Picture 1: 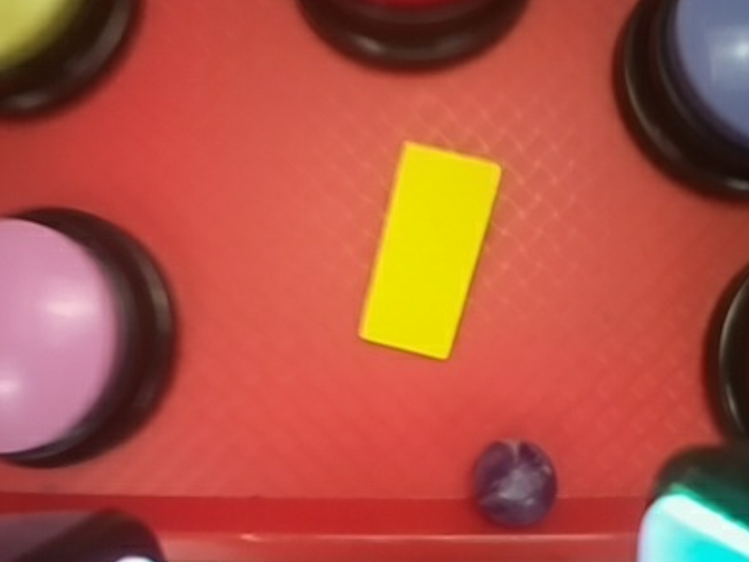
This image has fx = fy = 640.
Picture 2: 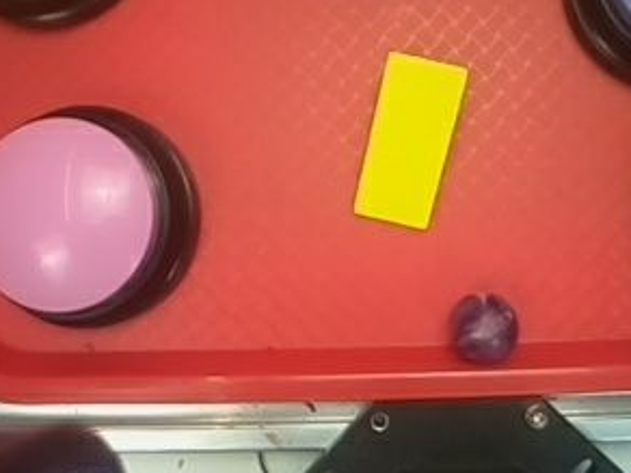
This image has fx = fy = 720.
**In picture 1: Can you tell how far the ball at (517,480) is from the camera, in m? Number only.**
0.185

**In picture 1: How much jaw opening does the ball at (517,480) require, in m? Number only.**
0.024

